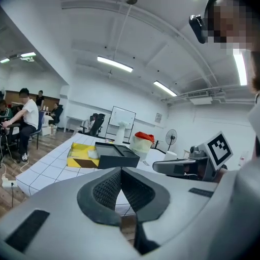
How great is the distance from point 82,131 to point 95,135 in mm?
424

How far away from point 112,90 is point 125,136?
2.387m

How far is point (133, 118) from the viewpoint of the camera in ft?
12.679

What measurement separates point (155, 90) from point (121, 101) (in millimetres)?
2048

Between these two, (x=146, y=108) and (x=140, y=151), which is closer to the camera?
(x=140, y=151)

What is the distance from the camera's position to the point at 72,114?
290.3 cm

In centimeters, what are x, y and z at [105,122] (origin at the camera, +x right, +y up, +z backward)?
(-114.7, 35.5, -352.3)

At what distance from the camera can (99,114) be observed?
215.4cm

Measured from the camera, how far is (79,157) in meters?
0.365

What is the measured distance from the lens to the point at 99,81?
10.273 ft

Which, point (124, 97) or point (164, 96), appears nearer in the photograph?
point (124, 97)

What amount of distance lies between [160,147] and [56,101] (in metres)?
5.921

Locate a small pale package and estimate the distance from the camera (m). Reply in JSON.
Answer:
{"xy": [92, 153], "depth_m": 0.447}

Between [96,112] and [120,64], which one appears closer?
[120,64]

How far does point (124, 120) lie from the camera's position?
12.216ft

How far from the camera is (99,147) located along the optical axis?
460 mm

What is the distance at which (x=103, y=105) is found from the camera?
3.356m

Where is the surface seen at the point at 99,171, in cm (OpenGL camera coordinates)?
(-3.6, -5.2, -8.3)
